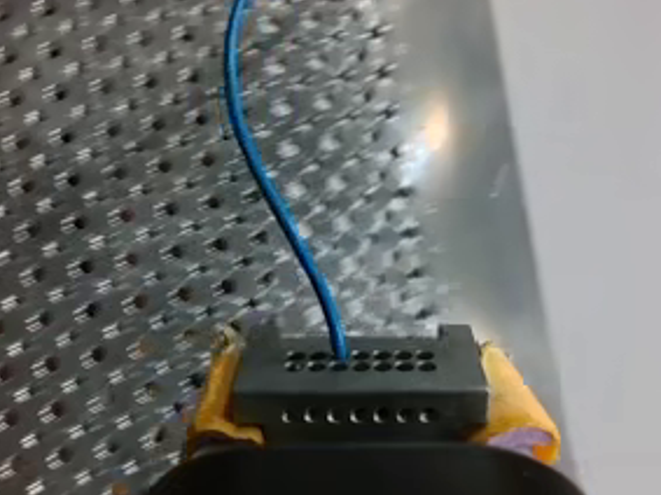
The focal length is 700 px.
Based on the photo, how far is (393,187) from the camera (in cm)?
34.0

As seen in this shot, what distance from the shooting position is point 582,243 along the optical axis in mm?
355

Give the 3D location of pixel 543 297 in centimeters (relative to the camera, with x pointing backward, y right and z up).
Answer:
(-34.3, 10.4, -2.5)

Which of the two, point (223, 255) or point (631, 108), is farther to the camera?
point (631, 108)

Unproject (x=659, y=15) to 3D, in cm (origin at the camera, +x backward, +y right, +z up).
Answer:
(-37.3, 17.4, 12.3)

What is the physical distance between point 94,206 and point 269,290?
87 millimetres

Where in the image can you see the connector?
(360, 386)

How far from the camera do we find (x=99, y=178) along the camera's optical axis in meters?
0.323

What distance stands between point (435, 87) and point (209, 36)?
11.1 centimetres

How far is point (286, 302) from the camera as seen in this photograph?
1.071 feet

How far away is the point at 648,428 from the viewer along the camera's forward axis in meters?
0.351

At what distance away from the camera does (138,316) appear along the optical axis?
31.8 centimetres

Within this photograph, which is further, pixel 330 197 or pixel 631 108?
pixel 631 108

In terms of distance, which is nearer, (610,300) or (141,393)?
(141,393)

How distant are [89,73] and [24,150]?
0.150 ft

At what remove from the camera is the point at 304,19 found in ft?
1.131

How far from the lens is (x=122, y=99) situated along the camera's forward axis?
1.080 ft

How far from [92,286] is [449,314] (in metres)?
0.165
